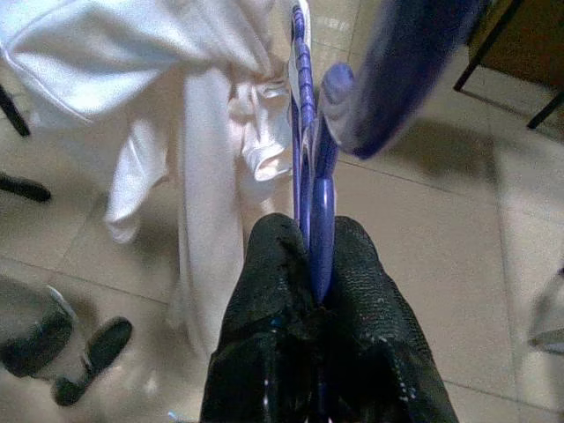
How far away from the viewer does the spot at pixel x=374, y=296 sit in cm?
Roughly 6.2 centimetres
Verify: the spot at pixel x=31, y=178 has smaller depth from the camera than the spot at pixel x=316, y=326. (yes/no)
No
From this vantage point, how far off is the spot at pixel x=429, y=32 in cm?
Roughly 4.7 centimetres
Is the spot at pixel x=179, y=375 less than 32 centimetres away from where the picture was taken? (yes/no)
No
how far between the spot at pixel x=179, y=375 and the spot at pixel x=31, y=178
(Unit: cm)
Roughly 61.8 centimetres
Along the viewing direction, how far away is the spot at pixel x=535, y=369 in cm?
Roughly 80.7 centimetres
